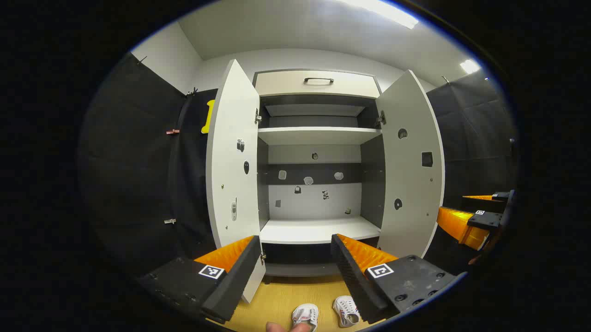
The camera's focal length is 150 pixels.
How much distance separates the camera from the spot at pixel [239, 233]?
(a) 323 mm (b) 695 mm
a
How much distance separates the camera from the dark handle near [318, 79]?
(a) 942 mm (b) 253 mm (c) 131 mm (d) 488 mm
d
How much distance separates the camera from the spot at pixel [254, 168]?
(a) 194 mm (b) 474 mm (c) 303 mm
b
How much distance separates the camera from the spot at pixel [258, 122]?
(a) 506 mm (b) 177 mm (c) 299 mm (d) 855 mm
a
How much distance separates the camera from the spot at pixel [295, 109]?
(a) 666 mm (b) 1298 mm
a
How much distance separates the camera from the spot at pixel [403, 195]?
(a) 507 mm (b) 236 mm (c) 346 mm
c
